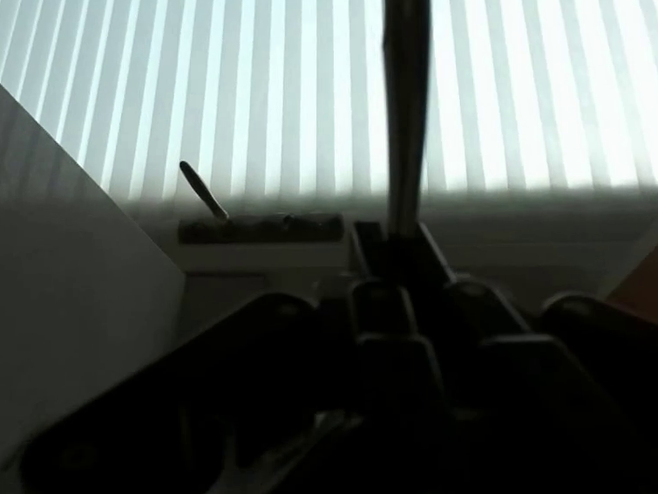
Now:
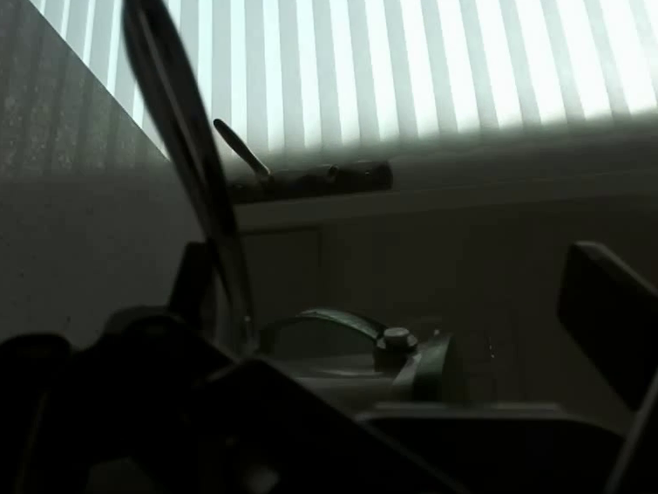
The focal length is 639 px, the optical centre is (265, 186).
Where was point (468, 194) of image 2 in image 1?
hidden
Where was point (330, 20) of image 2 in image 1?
[299, 76]
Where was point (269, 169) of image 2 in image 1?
[228, 213]
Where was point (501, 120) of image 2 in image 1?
[448, 185]
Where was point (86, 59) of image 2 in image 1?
[68, 94]
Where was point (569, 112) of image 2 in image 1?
[511, 181]
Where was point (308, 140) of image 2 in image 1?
[267, 189]
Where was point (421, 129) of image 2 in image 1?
[373, 187]
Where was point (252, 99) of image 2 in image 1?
[219, 148]
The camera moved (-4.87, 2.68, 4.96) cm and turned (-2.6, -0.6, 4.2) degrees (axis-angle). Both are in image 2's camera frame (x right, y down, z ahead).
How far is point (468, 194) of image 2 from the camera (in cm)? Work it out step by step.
Same point in image 1: hidden, so can't triangulate
Depth by eye: about 78.5 cm
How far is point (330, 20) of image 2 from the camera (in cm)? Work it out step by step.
Same point in image 1: (299, 76)
Lens distortion: small
Corrected for the turn = (299, 76) rotated by (2.6, 0.6, -4.2) degrees = (297, 43)
Parallax in x = 297 - 330 = -33 px
Pixels from centre = 297 - 265 = 32 px
Depth = (focal length * move right - pixels from centre * move ahead) / parallax = (639 * (-4.87) - 32 * 4.96) / (-33) = (-3111.93 - 158.72) / (-33) = -3270.65 / (-33) = 99.1 cm
